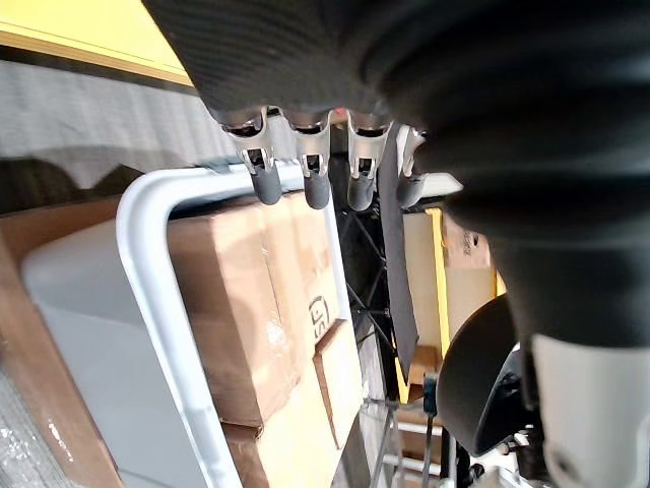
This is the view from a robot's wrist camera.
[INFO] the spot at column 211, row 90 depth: 8.1 centimeters
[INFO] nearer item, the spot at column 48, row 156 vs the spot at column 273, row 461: the spot at column 273, row 461
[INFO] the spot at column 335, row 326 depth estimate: 57.3 centimeters
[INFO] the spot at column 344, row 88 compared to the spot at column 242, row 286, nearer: the spot at column 344, row 88
